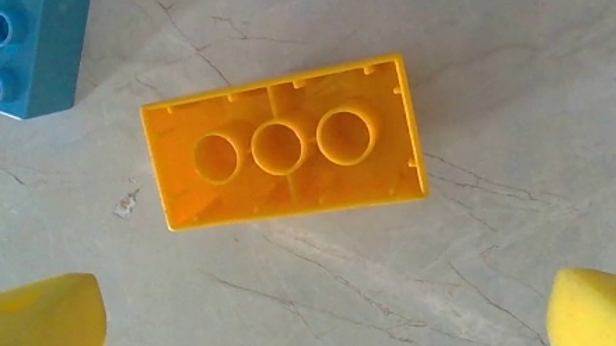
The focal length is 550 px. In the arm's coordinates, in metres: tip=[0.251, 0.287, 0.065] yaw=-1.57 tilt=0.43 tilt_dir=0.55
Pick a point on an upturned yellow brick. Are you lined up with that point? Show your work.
Upturned yellow brick: at (283, 143)
Where the gripper would land: (371, 208)
Error right in the picture ~ -0.018 m
Error up in the picture ~ 0.020 m
Picture right, in the arm's axes = (cos(yaw), sin(yaw)) = (cos(-1.57), sin(-1.57)) = (0.001, -1.000)
Picture up, in the arm's axes = (-sin(yaw), cos(yaw)) = (1.000, 0.001)
Move = error right * picture right + error up * picture up = -0.018 * (0.001, -1.000) + 0.020 * (1.000, 0.001) = (0.020, 0.018) m
New position = tip + move = (0.251, 0.287) + (0.020, 0.018) = (0.271, 0.305) m
Length of the move = sqrt(0.020**2 + 0.018**2) = 0.027 m
Lined up (within 0.02 m)? 0.027 >= 0.02, so no
